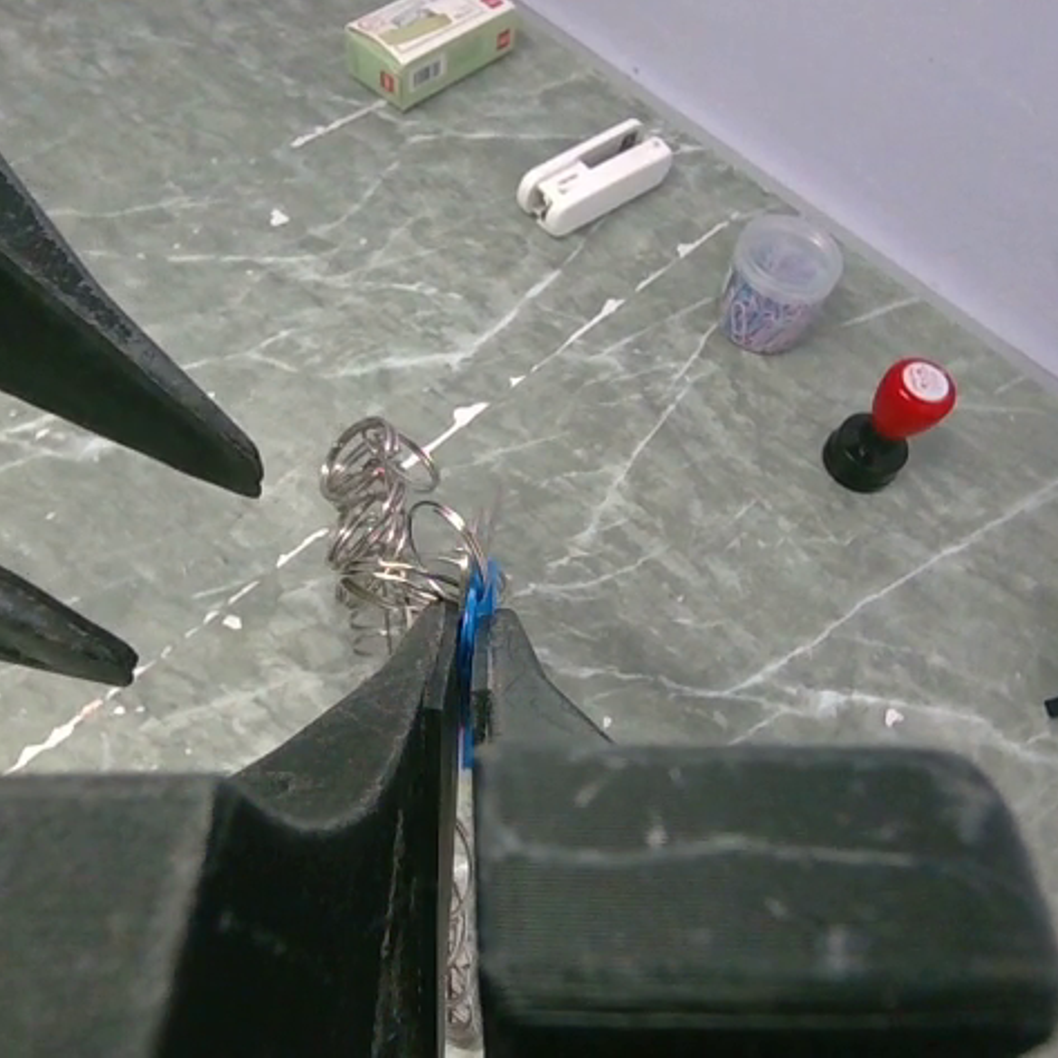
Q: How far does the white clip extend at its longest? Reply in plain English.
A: The true length of the white clip, not its pixel size, is 100 mm.
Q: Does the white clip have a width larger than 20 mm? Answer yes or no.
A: Yes.
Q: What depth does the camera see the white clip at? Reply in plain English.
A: From where the picture was taken, the white clip is about 546 mm away.
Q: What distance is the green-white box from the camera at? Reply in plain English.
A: The estimated depth of the green-white box from the camera is 579 mm.
